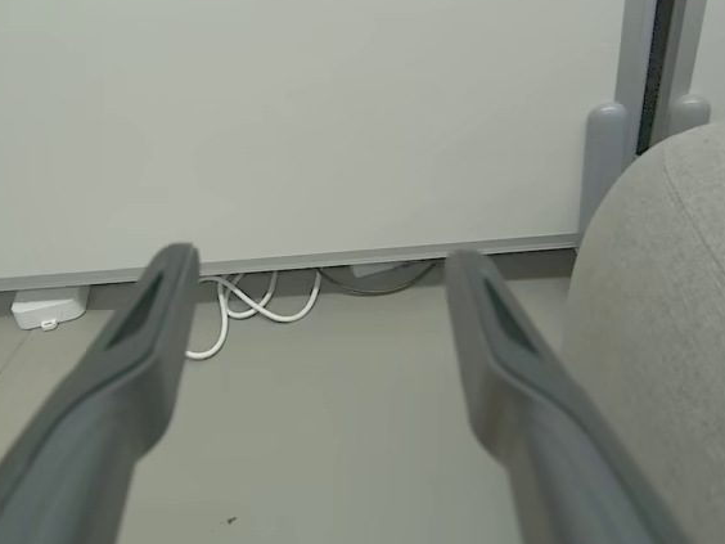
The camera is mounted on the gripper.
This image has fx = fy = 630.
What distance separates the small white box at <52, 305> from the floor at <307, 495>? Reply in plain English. The direct distance between the small white box at <52, 305> and the floor at <307, 495> works out to 46.9 cm.
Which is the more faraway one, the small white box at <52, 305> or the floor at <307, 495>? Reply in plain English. Of the small white box at <52, 305> and the floor at <307, 495>, the one with the larger depth is the small white box.
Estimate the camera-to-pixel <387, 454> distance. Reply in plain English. The camera is separated from pixel <387, 454> by 63.9 cm.
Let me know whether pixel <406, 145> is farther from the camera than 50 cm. Yep.
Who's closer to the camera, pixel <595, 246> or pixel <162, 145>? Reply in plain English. Of the two, pixel <595, 246> and pixel <162, 145>, the one nearest the camera is pixel <595, 246>.
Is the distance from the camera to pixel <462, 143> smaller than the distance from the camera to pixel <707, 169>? Nope.
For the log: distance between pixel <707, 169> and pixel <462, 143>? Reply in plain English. The 3D distance between pixel <707, 169> and pixel <462, 143> comes to 34.8 cm.
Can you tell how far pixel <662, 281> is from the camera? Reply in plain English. In camera coordinates, pixel <662, 281> has a depth of 32.7 cm.
